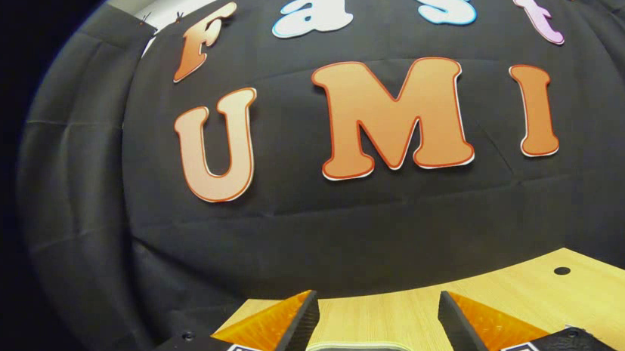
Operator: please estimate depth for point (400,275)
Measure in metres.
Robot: 0.612
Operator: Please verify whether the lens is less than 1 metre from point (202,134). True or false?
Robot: true
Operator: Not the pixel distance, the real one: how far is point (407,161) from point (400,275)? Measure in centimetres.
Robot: 37.7
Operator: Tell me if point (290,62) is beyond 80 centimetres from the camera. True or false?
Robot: false
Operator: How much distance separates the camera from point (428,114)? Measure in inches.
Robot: 21.2
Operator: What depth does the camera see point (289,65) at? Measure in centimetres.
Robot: 64.0
